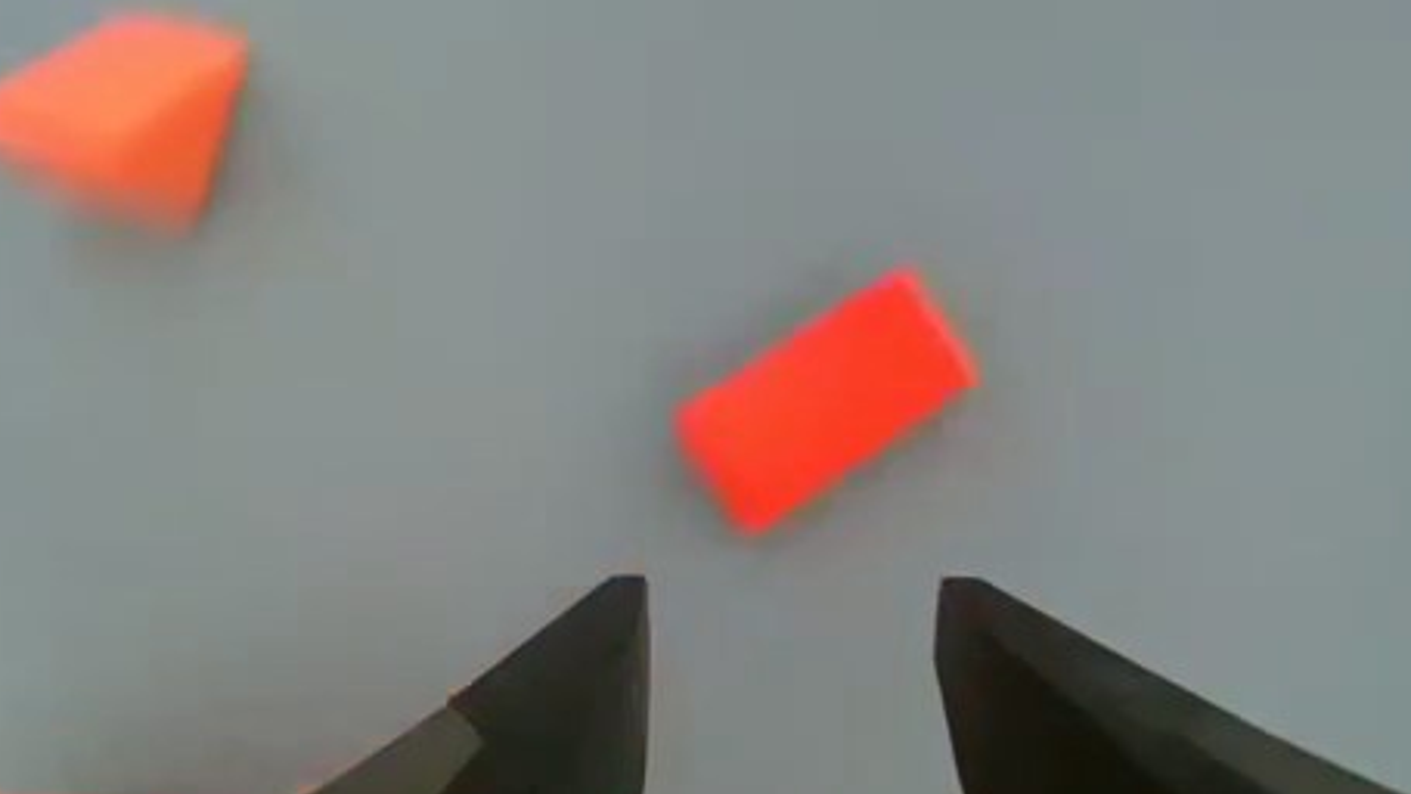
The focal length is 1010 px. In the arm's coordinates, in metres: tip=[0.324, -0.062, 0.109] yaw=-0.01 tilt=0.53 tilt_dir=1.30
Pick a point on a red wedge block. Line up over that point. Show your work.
Red wedge block: pixel (110, 110)
Going straight down, the gripper lands at: (671, 630)
Error right in the image ≈ -0.112 m
Error up in the image ≈ 0.098 m
Image right, in the arm's axes = (cos(yaw), sin(yaw)) = (cos(-0.01), sin(-0.01)) = (1.000, -0.010)
Image up, in the arm's axes = (-sin(yaw), cos(yaw)) = (0.010, 1.000)
Move = error right · image right + error up · image up = -0.112 · (1.000, -0.010) + 0.098 · (0.010, 1.000) = (-0.111, 0.099) m
Goal = tip + move = (0.324, -0.062) + (-0.111, 0.099) = (0.213, 0.037) m
Length of the move = √((-0.111)² + 0.099²) = 0.149 m
Lined up before the move (within 0.02 m)? 0.149 ≥ 0.02, so no
